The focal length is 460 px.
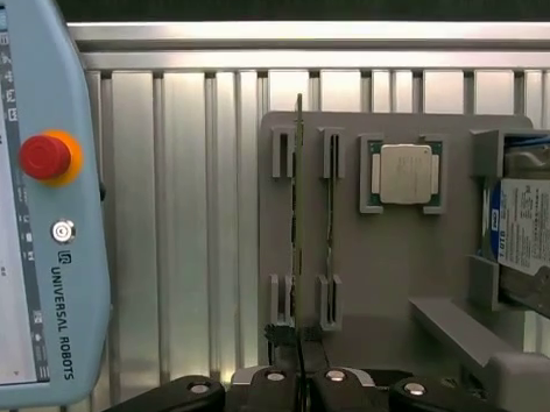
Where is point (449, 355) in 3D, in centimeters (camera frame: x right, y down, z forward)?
(13.6, 11.7, 35.8)

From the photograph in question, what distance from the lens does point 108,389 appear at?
1.192 ft

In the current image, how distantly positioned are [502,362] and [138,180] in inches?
10.62

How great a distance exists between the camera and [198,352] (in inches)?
14.27

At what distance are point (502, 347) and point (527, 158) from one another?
0.117 metres

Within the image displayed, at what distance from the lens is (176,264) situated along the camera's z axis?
35.8 centimetres

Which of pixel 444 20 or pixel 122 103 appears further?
pixel 444 20

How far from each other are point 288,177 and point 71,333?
0.618 ft

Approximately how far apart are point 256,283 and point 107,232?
0.400 feet

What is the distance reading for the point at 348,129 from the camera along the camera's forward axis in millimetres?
346

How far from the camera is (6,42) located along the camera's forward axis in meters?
0.308

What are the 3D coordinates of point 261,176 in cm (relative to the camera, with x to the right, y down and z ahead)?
(-1.0, -2.3, 35.0)

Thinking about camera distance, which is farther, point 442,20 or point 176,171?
point 442,20

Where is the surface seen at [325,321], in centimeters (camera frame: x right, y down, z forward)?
(3.7, 8.4, 33.4)

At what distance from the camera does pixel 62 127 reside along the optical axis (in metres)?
0.306

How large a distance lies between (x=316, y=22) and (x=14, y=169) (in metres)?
0.243

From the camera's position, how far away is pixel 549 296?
0.865 ft

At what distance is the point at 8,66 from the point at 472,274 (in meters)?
0.366

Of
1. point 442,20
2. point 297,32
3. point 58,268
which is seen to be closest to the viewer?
point 58,268

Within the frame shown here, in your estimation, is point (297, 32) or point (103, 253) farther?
point (297, 32)

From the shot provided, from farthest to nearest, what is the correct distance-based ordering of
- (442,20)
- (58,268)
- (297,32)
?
(442,20)
(297,32)
(58,268)

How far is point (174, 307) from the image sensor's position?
36.0cm

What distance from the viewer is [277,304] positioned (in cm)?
34.2
